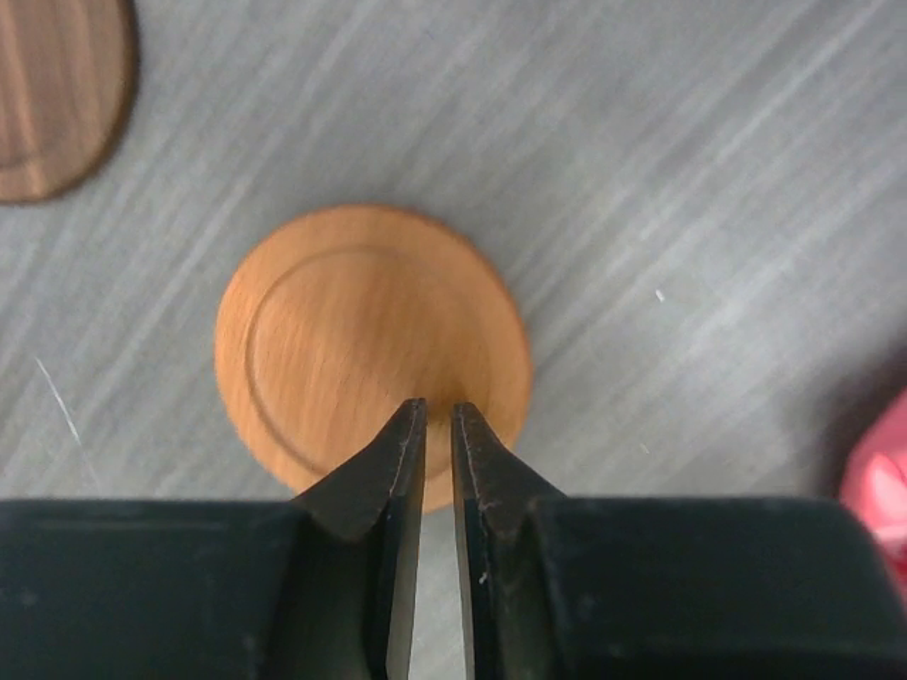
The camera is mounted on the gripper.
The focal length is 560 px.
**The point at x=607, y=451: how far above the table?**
Its height is 0.00 metres.

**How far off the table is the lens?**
It's 0.15 metres up.

